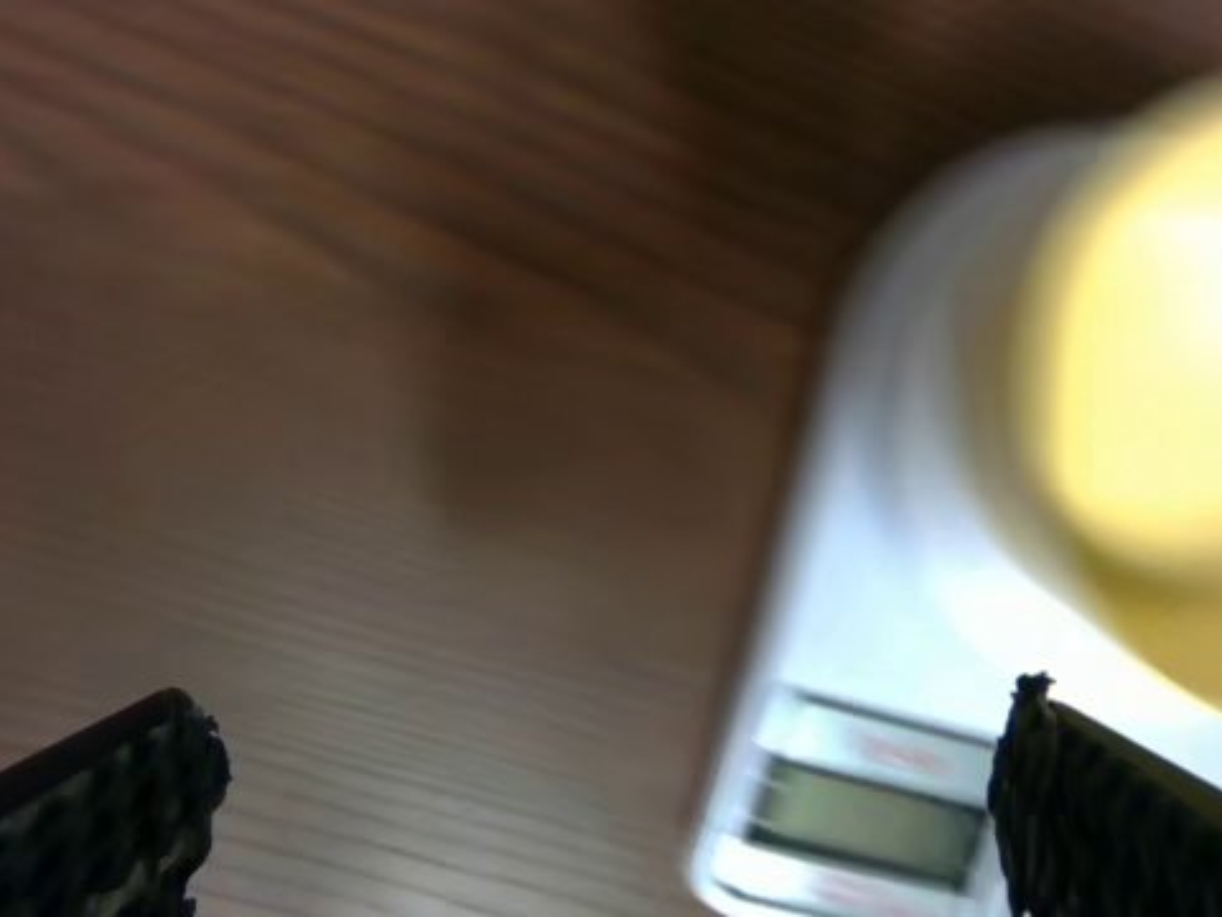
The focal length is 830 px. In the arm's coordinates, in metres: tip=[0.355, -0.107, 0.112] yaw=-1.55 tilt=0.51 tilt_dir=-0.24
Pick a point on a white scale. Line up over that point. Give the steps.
White scale: pixel (910, 620)
Going straight down, the gripper lands at: (542, 603)
Error right in the image ~ 0.089 m
Error up in the image ~ -0.002 m
Image right, in the arm's axes = (cos(yaw), sin(yaw)) = (cos(-1.55), sin(-1.55)) = (0.021, -1.000)
Image up, in the arm's axes = (-sin(yaw), cos(yaw)) = (1.000, 0.021)
Move = error right * image right + error up * image up = 0.089 * (0.021, -1.000) + (-0.002) * (1.000, 0.021) = (0.000, -0.089) m
New position = tip + move = (0.355, -0.107) + (0.000, -0.089) = (0.355, -0.196) m
Length of the move = sqrt(0.000**2 + (-0.089)**2) = 0.089 m
Already lined up (within 0.02 m)? 0.089 >= 0.02, so no
